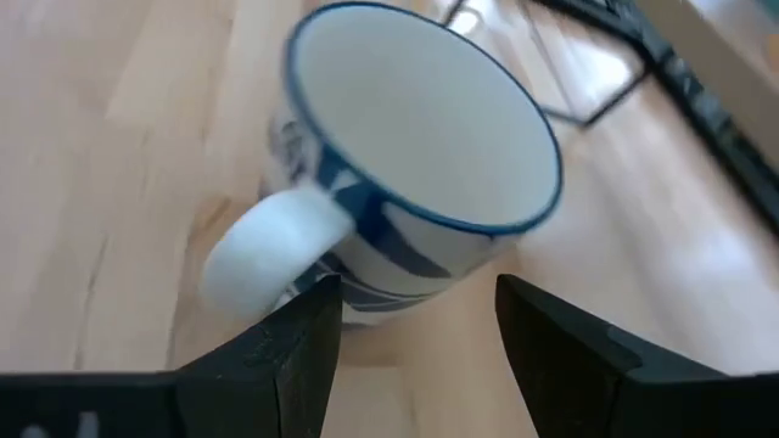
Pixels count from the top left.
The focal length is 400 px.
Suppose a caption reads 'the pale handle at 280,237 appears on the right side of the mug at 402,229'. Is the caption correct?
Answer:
no
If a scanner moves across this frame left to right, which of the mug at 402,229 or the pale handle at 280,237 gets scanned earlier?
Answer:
the pale handle
